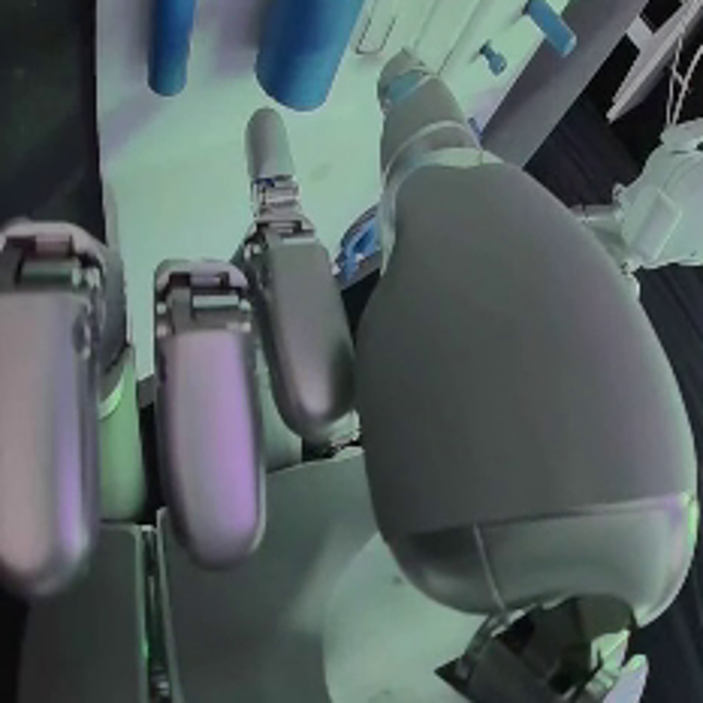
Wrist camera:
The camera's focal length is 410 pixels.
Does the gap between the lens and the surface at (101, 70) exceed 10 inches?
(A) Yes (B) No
(B)
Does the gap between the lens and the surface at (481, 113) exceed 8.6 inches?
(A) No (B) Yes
(B)
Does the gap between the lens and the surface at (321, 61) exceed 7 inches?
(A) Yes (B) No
(B)
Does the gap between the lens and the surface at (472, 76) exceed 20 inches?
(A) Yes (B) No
(B)
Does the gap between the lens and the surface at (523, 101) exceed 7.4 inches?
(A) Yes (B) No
(A)
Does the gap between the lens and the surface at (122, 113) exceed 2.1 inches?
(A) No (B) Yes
(B)
